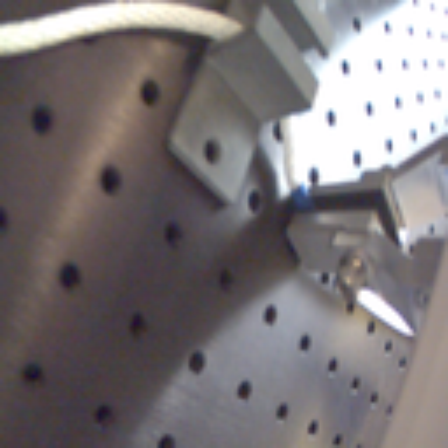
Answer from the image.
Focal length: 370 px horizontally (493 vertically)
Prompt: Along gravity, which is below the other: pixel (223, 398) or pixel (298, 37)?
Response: pixel (223, 398)

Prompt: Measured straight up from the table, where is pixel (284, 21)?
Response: approximately 0.8 inches

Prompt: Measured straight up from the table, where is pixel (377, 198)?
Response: approximately 1.7 inches

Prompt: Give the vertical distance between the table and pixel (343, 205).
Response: approximately 1.0 inches

